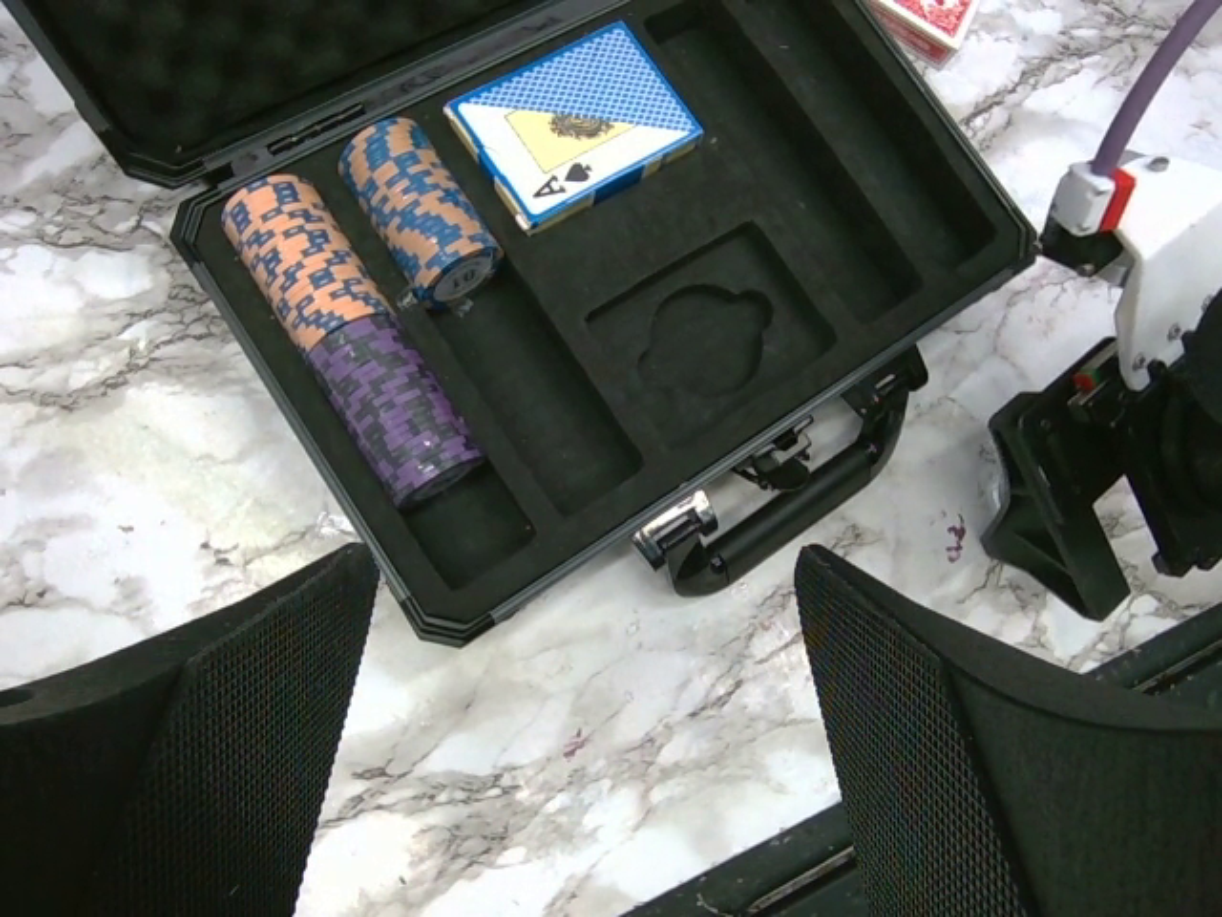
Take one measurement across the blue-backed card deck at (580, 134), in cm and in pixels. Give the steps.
Real size ≈ 6.9 cm
Edge pixels: (542, 57), (610, 194)
Apparent size = sqrt((610 - 542)^2 + (194 - 57)^2) = 153 px
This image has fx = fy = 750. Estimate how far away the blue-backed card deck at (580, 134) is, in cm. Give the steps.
Depth = focal length * real size / apparent size = 750 * 6.9 / 153 = 33.8 cm
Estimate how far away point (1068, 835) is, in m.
0.061
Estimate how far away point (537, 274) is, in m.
0.309
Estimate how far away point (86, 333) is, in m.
0.330
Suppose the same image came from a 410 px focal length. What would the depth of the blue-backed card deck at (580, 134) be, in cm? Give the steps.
Depth = focal length * real size / apparent size = 410 * 6.9 / 153 = 18.5 cm
